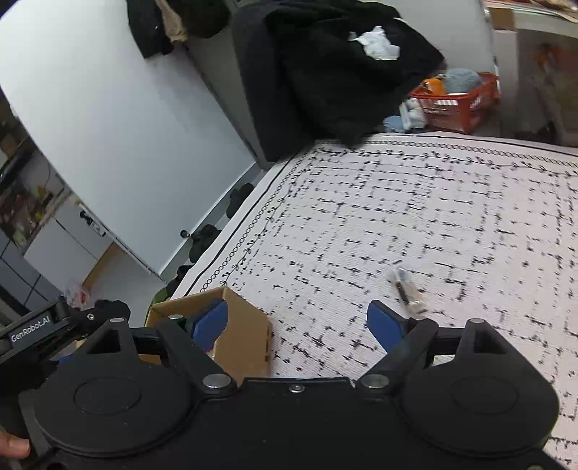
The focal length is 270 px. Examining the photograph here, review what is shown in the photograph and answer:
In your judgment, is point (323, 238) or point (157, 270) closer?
point (323, 238)

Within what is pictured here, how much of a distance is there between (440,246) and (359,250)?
0.104 meters

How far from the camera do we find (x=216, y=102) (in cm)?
136.5

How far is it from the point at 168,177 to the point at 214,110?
47.0 cm

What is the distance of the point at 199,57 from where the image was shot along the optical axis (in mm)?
1134

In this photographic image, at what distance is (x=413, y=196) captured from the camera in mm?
348

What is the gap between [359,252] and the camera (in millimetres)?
337

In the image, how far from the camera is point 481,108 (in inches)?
14.69

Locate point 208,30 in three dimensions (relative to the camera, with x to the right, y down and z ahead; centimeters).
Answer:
(-38.0, -89.2, 85.7)

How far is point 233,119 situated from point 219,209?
54.1 cm

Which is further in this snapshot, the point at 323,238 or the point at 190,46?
the point at 190,46

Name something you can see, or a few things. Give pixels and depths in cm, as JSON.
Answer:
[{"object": "red basket", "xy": [458, 105], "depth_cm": 35.7}, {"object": "box", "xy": [238, 336], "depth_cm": 25.8}, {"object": "black coat", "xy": [324, 72], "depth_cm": 44.5}]

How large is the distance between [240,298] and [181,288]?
24.0 centimetres

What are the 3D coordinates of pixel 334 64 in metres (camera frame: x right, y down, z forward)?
(0.073, -0.337, 0.442)

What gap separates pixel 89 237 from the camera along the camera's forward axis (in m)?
1.884

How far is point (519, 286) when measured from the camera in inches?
7.82

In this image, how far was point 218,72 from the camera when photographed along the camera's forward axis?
117.4cm

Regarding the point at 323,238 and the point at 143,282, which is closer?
the point at 323,238
